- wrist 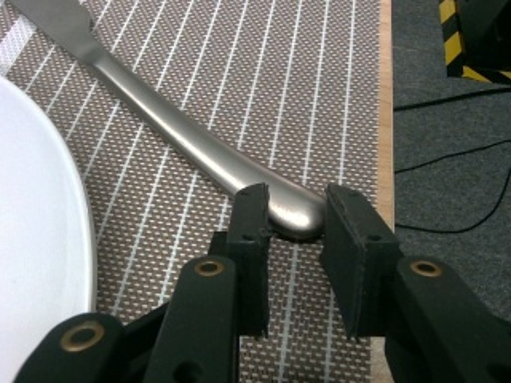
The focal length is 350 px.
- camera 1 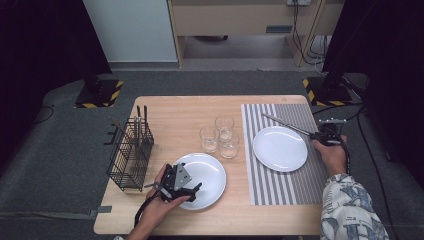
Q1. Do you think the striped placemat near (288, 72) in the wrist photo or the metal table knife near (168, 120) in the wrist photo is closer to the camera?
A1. metal table knife

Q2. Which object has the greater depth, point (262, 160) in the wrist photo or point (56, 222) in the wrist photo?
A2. point (262, 160) in the wrist photo

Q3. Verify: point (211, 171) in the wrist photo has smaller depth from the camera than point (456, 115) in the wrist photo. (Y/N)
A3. Y.

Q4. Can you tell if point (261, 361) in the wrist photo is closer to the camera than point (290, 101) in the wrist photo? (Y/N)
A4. Y.

